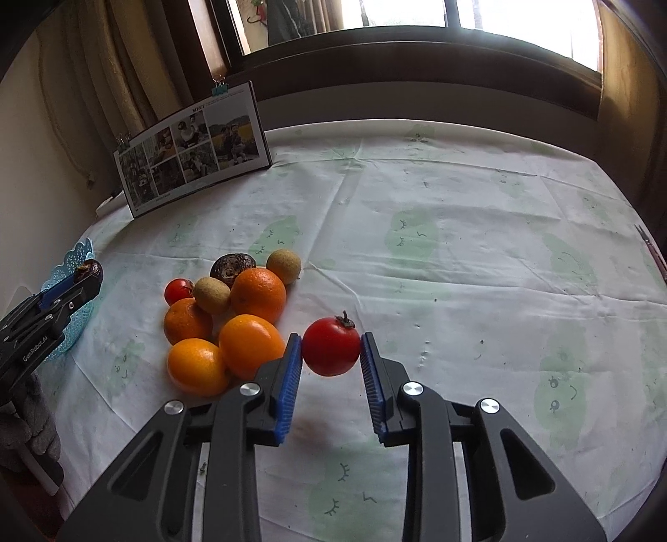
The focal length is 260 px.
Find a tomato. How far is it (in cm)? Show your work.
Pixel: (329, 343)
Opposite edges: (321, 318), (340, 374)
Size in the image = √((340 − 321)² + (374 − 318)²) = 59 px
Actual size ≈ 2.8 cm
Depth = focal length × actual size ÷ size in the image = 260 × 2.8 ÷ 59 = 12.3 cm
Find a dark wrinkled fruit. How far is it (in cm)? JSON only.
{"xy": [225, 269], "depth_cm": 19.1}
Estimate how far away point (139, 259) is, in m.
0.28
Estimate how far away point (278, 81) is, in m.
0.57
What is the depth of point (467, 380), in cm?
12.3
